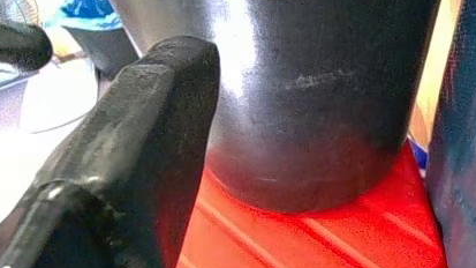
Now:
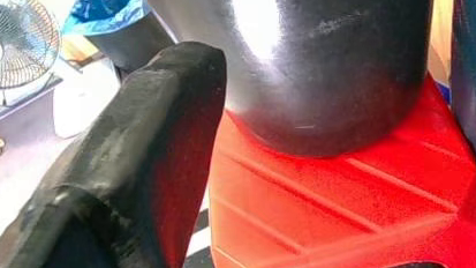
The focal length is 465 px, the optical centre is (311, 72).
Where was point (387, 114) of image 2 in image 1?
[356, 180]
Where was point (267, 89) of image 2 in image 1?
[233, 134]
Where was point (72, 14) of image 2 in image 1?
[61, 8]
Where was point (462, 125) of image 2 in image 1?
[434, 204]
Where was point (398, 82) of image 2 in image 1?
[372, 149]
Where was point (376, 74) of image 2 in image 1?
[350, 138]
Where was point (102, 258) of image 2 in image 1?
on the gripper
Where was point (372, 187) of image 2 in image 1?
[328, 255]
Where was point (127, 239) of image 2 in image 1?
on the gripper
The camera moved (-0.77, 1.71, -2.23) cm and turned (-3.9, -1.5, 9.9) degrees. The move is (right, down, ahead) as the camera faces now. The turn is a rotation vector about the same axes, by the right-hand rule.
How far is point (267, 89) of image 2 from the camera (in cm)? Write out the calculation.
Match in image 1: (233, 134)
Lens distortion: small
Corrected for the turn = (233, 134) rotated by (3.9, 1.5, -9.9) degrees = (255, 113)
Shift in y = 113 - 89 = 24 px
Pixels from centre = 113 - 72 = 41 px
Depth = (focal length × move down - pixels from centre × move ahead) / shift = (465 × 1.71 - 41 × (-2.23)) / 24 = (795.15 - (-91.43)) / 24 = 886.58 / 24 = 36.9 cm
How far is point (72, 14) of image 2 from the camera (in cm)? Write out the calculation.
Match in image 1: (61, 8)
Lens distortion: small
Corrected for the turn = (61, 8) rotated by (3.9, 1.5, -9.9) degrees = (64, 20)
Shift in x = 64 - 72 = -8 px, too small to triangulate
Depth ≈ 128.3 cm
